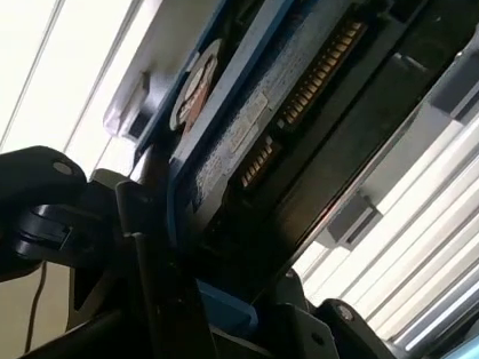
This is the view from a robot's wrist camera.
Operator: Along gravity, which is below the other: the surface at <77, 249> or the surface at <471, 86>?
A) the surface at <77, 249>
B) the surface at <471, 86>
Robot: B)
